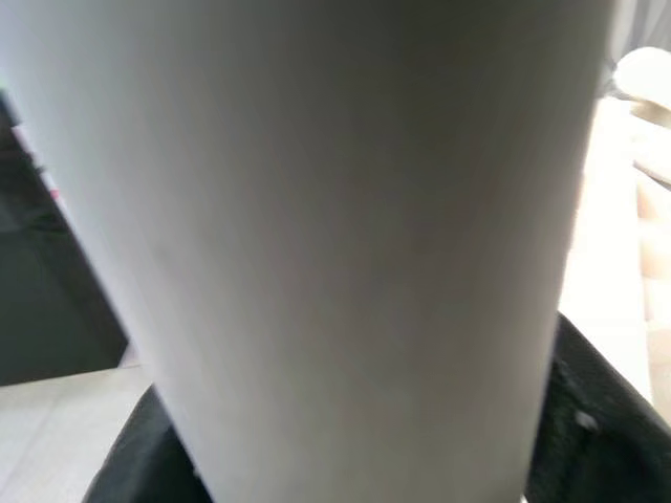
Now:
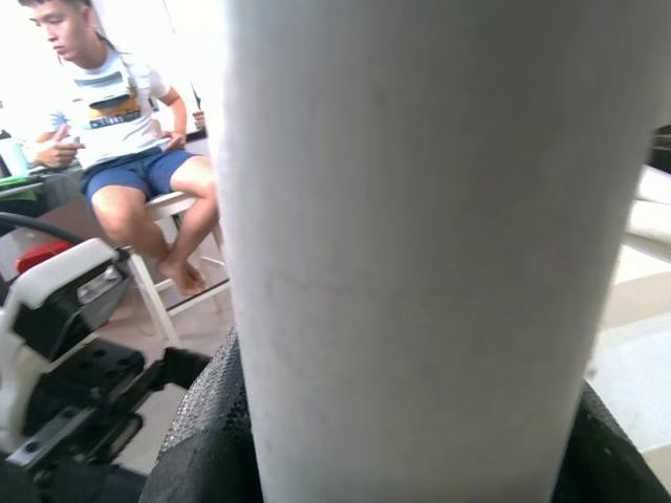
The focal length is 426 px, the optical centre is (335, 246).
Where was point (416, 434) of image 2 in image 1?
out of view
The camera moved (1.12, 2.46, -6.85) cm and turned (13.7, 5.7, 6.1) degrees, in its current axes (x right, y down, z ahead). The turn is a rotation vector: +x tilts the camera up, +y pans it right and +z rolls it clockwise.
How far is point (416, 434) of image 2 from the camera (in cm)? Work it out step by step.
Match in image 1: out of view, so can't triangulate
Depth ≈ 5.4 cm
